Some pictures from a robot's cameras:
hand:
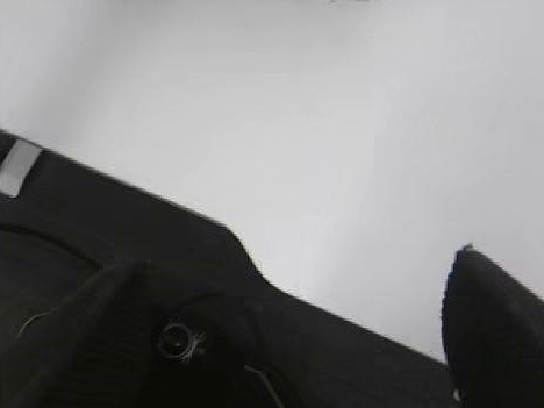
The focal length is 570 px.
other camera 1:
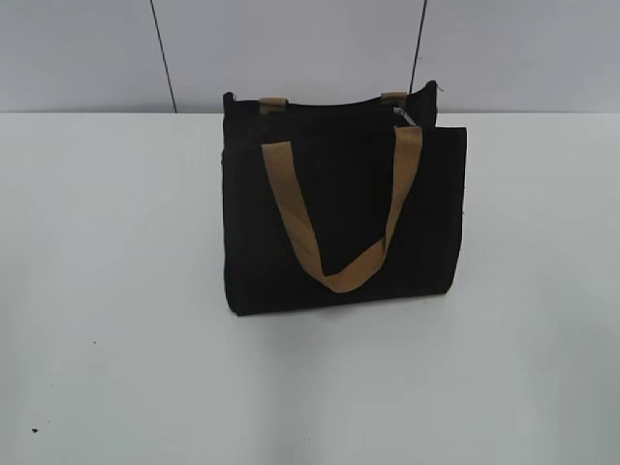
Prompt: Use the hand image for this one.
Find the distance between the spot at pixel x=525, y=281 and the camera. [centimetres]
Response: 32.6 centimetres

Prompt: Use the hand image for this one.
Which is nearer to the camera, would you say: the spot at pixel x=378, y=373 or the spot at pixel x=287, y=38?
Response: the spot at pixel x=287, y=38

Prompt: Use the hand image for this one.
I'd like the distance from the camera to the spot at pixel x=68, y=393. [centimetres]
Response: 8.5 centimetres

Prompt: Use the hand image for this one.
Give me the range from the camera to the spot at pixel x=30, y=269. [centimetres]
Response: 117.7 centimetres

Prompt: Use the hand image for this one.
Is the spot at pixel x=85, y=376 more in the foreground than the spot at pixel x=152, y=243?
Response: yes

